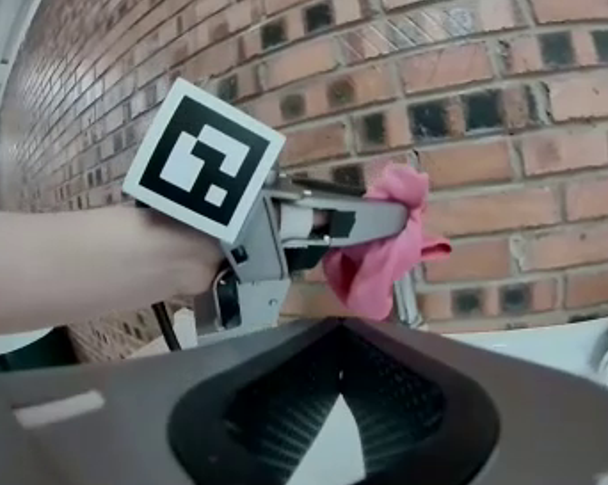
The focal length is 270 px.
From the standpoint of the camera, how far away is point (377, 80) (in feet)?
0.95

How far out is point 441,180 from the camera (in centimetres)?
29.4

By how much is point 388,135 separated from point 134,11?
2.321 ft

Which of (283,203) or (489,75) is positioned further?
(489,75)

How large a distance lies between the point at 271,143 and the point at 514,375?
13.6 centimetres

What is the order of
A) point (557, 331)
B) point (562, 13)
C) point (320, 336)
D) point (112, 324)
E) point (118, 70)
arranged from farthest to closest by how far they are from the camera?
1. point (112, 324)
2. point (118, 70)
3. point (557, 331)
4. point (562, 13)
5. point (320, 336)

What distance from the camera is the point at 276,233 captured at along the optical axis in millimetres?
156

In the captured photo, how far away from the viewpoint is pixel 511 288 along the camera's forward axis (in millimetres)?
291

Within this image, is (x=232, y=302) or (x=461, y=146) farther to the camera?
(x=461, y=146)

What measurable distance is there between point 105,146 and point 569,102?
96.4cm

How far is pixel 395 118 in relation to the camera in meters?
0.30

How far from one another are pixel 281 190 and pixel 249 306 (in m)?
0.08

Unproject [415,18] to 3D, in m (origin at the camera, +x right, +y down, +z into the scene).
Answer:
(0.133, -0.274, 0.241)

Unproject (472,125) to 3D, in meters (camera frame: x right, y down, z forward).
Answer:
(0.196, -0.133, 0.256)

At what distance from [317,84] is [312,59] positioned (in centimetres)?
3.9

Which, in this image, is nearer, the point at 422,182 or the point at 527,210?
the point at 422,182

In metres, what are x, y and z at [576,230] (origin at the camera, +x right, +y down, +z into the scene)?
(0.326, 0.001, 0.231)

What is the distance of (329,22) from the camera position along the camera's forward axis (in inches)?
11.44

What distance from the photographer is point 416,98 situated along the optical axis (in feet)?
0.90

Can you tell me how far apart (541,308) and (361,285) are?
28.3 cm

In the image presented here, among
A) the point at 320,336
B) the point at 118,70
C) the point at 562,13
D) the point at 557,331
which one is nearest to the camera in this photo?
the point at 320,336

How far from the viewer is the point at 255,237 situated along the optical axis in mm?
154

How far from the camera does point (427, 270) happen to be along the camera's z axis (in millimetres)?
337
